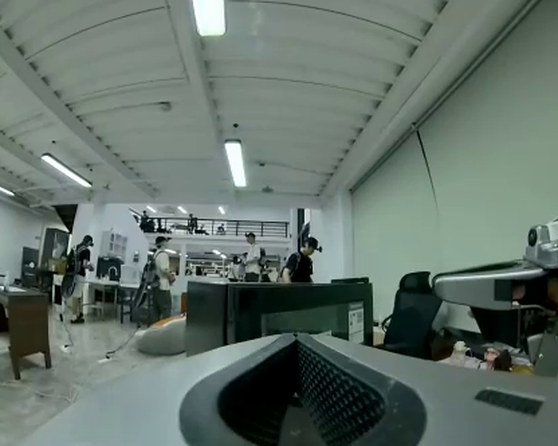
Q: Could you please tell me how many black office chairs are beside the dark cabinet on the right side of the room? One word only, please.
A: One
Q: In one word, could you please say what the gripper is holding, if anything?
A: Nothing
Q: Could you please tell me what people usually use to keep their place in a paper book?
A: A bookmark
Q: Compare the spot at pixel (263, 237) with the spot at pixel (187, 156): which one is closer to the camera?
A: spot at pixel (187, 156)
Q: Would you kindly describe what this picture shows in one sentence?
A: It shows a wide-angle view of a large, bright indoor workspace with a white ceiling, several people standing in the background, desks, and a railed upper level.
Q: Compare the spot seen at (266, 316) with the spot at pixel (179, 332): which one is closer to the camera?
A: spot seen at (266, 316)
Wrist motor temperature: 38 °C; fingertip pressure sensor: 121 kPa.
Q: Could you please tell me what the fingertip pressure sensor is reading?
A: The fingertip pressure sensor is reading 121 kPa.
